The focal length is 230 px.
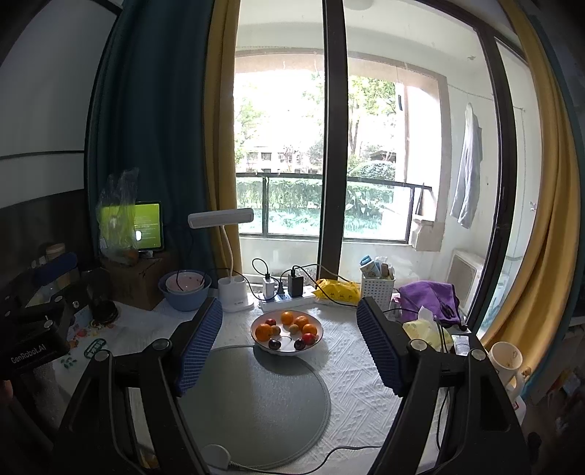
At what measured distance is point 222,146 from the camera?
1.816ft

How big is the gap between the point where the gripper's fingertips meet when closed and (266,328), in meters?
0.413

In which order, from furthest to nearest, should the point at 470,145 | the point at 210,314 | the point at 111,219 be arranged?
the point at 470,145 → the point at 111,219 → the point at 210,314

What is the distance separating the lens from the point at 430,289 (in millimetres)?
573

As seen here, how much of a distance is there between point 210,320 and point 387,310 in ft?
2.084

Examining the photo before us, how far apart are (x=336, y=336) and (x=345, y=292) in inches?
6.17

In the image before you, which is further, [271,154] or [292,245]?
[292,245]

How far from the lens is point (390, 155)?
89.8 centimetres

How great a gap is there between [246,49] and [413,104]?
723mm

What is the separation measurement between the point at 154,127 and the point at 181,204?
289 millimetres

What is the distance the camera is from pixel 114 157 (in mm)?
603

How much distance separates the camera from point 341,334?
1.774ft

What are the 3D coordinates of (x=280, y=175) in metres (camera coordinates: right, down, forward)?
(-0.031, -0.221, 0.761)

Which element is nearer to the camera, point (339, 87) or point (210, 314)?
point (210, 314)

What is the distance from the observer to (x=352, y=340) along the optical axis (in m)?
0.514

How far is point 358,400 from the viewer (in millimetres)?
334

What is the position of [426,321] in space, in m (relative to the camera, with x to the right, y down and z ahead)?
(0.329, 0.198, 0.438)

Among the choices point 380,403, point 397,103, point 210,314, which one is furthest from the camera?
point 397,103

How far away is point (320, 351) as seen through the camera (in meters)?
0.485

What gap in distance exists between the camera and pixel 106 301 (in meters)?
0.486

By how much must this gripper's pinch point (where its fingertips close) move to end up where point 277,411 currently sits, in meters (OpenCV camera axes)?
(-0.021, 0.272, 0.187)

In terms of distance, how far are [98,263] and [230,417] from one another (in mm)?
556

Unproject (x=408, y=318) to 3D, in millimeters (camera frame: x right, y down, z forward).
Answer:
(328, 218, 530)

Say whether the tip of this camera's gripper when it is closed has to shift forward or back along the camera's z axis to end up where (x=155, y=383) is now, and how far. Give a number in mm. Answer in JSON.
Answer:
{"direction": "back", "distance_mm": 75}

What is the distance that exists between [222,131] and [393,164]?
29.94 inches

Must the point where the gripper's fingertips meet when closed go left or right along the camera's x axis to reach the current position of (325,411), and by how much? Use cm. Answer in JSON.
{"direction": "right", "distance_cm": 6.4}

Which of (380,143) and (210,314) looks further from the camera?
(380,143)
